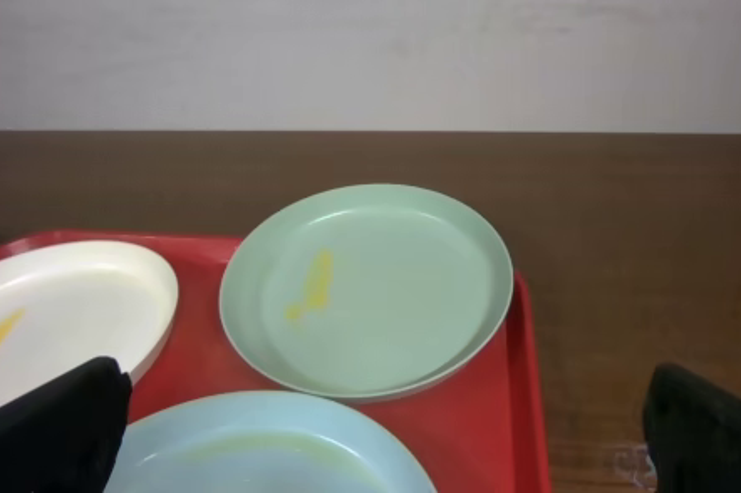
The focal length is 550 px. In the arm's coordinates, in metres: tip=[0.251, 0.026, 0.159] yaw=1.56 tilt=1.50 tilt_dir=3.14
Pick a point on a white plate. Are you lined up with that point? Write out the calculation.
White plate: pixel (10, 342)
Going straight down, the gripper lands: below the picture
Gap right in the picture ≈ -0.256 m
Gap up in the picture ≈ 0.190 m
Picture right, in the arm's axes = (cos(yaw), sin(yaw)) = (cos(1.56), sin(1.56)) = (0.011, 1.000)
Picture up, in the arm's axes = (-sin(yaw), cos(yaw)) = (-1.000, 0.011)
Move = gap right × picture right + gap up × picture up = -0.256 × (0.011, 1.000) + 0.190 × (-1.000, 0.011) = (-0.193, -0.254) m
Goal = tip + move = (0.251, 0.026) + (-0.193, -0.254) = (0.058, -0.228) m
Distance to move = √((-0.193)² + (-0.254)²) = 0.319 m
Lined up (within 0.02 m)? 0.319 ≥ 0.02, so no
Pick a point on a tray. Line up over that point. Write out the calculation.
Tray: pixel (523, 391)
Going straight down, the gripper lands: below the picture
Gap right in the picture ≈ 0.064 m
Gap up in the picture ≈ 0.134 m
Picture right, in the arm's axes = (cos(yaw), sin(yaw)) = (cos(1.56), sin(1.56)) = (0.011, 1.000)
Picture up, in the arm's axes = (-sin(yaw), cos(yaw)) = (-1.000, 0.011)
Move = gap right × picture right + gap up × picture up = 0.064 × (0.011, 1.000) + 0.134 × (-1.000, 0.011) = (-0.133, 0.065) m
Goal = tip + move = (0.251, 0.026) + (-0.133, 0.065) = (0.118, 0.091) m
Distance to move = √((-0.133)² + 0.065²) = 0.148 m
Lined up already (within 0.02 m)? 0.148 ≥ 0.02, so no
